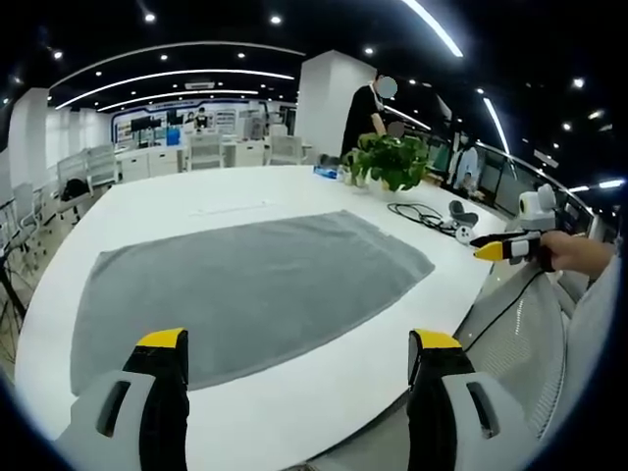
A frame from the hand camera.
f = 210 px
I need to know: is the point at column 204, row 353 nearer the camera than the point at column 317, row 77 is?

yes

Distance from the white table near column 196, row 201 to the point at column 190, row 94, in mm? A rough figure will do. Answer in a sentence.

As the crow flies, the point at column 190, row 94 to the white table near column 196, row 201 is 6182 mm.

How much distance lies between the point at column 179, row 342 and the point at column 401, row 159, point to point, in mm? A rough figure will do. Answer in a sentence.

The point at column 401, row 159 lies at a distance from the point at column 179, row 342 of about 850 mm.

What's the range from the camera to the point at column 166, row 163, in mm? A rough figure will do. Answer in a sentence.

The estimated depth of the point at column 166, row 163 from the camera is 2041 mm.

